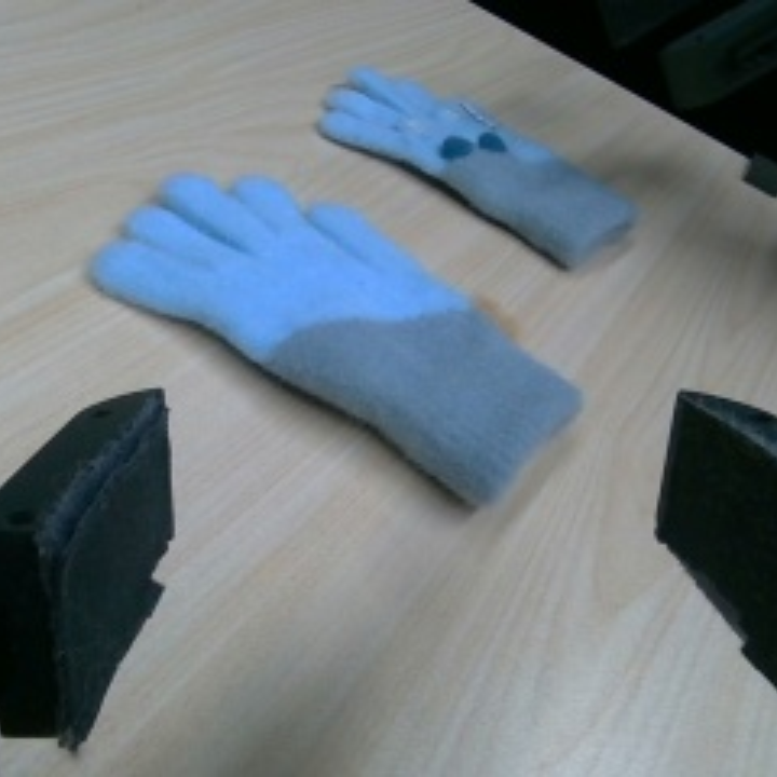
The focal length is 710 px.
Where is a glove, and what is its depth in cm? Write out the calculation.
Location: (283, 276)
Edge pixels: (149, 205), (547, 436)
Span in the image = √((547 - 149)² + (436 - 205)²) = 460 px
Actual span ≈ 13.1 cm
Distance = focal length × actual span / span in the image = 710 × 13.1 / 460 = 20.2 cm
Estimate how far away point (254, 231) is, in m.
0.209
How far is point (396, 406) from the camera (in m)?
0.169
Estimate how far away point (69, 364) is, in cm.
16.8
